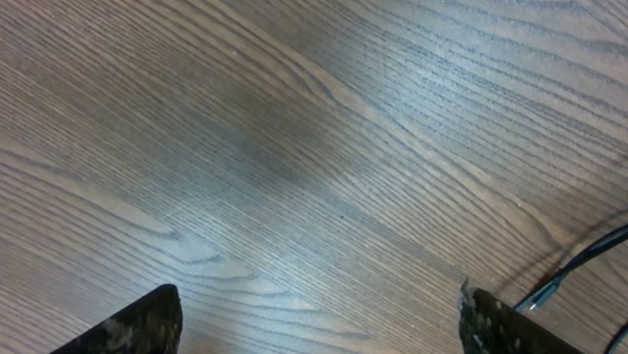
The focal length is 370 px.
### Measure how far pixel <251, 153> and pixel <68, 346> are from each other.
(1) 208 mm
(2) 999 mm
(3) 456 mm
(1)

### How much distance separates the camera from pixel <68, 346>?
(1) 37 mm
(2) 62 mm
(2)

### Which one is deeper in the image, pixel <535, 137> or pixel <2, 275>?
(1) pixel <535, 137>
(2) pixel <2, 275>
(2)

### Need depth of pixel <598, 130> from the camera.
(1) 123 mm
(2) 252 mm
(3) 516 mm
(2)

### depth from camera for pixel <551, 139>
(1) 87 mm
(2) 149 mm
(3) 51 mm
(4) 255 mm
(4)

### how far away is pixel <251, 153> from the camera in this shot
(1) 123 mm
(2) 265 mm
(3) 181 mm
(2)

